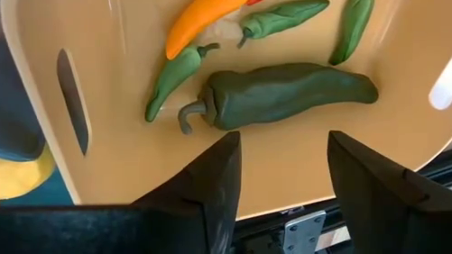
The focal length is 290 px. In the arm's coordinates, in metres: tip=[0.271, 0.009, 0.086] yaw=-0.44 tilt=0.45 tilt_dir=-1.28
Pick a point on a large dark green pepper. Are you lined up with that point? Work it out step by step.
Large dark green pepper: at (281, 95)
Where the gripper would land: (230, 38)
Error right in the image ≈ 0.022 m
Error up in the image ≈ -0.028 m
Image right, in the arm's axes = (cos(yaw), sin(yaw)) = (cos(-0.44), sin(-0.44)) = (0.905, -0.426)
Image up, in the arm's axes = (-sin(yaw), cos(yaw)) = (0.426, 0.905)
Move = error right · image right + error up · image up = 0.022 · (0.905, -0.426) + (-0.028) · (0.426, 0.905) = (0.008, -0.035) m
Goal = tip + move = (0.271, 0.009) + (0.008, -0.035) = (0.279, -0.026) m
Length of the move = √(0.008² + (-0.035)²) = 0.036 m
Lined up (within 0.02 m)? 0.036 ≥ 0.02, so no
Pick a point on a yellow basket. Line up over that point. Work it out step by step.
Yellow basket: at (416, 158)
Where the gripper would land: (230, 38)
Error right in the image ≈ 0.105 m
Error up in the image ≈ -0.071 m
Image right, in the arm's axes = (cos(yaw), sin(yaw)) = (cos(-0.44), sin(-0.44)) = (0.905, -0.426)
Image up, in the arm's axes = (-sin(yaw), cos(yaw)) = (0.426, 0.905)
Move = error right · image right + error up · image up = 0.105 · (0.905, -0.426) + (-0.071) · (0.426, 0.905) = (0.065, -0.109) m
Goal = tip + move = (0.271, 0.009) + (0.065, -0.109) = (0.336, -0.100) m
Length of the move = √(0.065² + (-0.109)²) = 0.127 m
Lined up before moving (within 0.02 m)? 0.127 ≥ 0.02, so no
